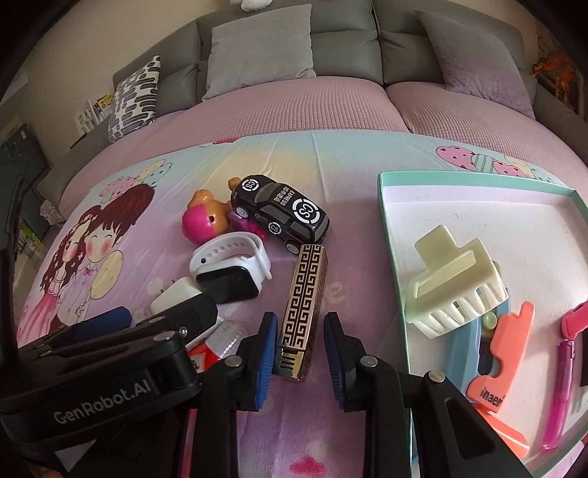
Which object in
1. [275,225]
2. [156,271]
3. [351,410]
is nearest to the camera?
[351,410]

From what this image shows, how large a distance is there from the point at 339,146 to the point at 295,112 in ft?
0.607

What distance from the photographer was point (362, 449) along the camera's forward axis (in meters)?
0.083

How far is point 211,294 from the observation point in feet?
0.451

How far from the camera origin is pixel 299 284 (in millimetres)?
128

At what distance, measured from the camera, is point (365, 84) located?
0.506m

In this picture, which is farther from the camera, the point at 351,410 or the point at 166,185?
the point at 166,185

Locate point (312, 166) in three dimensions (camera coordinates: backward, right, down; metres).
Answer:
(-0.218, 0.015, -0.096)

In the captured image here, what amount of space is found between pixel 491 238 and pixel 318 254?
0.142m

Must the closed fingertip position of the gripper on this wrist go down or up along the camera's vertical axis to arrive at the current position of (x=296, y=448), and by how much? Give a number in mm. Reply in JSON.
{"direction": "down", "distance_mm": 63}

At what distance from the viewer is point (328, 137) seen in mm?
256

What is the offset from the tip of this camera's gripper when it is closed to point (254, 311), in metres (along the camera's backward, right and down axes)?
(-0.013, -0.029, -0.003)

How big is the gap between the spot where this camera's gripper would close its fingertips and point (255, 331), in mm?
30

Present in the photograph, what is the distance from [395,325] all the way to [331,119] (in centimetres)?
33.9

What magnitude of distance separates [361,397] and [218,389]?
48mm

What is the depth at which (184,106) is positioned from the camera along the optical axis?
0.777 m

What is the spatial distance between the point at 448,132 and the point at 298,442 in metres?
0.459

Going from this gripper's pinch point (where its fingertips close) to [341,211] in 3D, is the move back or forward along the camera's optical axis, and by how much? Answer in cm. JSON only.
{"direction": "forward", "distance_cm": 4.7}

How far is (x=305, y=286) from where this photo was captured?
126 millimetres

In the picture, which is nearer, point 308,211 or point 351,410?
point 351,410

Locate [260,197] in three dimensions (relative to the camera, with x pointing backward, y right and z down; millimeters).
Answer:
(-144, -25, -41)

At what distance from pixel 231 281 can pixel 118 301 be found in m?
0.140

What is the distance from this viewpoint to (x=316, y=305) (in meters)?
0.124

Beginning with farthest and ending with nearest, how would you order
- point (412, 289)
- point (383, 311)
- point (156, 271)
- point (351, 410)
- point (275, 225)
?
point (156, 271), point (275, 225), point (383, 311), point (412, 289), point (351, 410)

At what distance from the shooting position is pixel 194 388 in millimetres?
58

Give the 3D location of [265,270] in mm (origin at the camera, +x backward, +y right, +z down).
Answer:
(-141, -20, 7)

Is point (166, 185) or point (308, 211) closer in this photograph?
point (308, 211)
